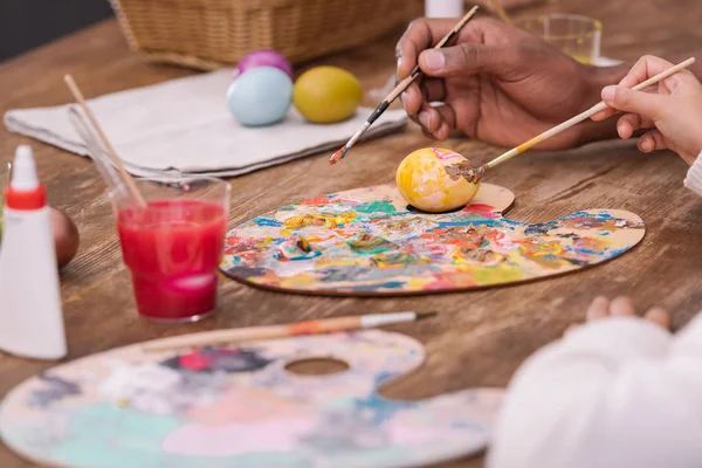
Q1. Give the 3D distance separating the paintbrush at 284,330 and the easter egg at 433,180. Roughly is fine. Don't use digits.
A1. Twenty-one centimetres.

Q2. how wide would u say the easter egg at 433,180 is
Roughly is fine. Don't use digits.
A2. Four centimetres.

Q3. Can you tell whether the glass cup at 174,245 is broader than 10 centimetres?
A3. No.

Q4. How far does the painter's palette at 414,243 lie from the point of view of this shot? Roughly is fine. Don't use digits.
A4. One hundred two centimetres.

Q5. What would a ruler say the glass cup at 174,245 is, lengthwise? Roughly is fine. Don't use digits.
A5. Nine centimetres.

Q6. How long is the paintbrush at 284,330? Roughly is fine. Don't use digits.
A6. Seventeen centimetres.

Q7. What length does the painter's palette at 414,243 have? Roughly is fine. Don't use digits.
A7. Twenty-eight centimetres.

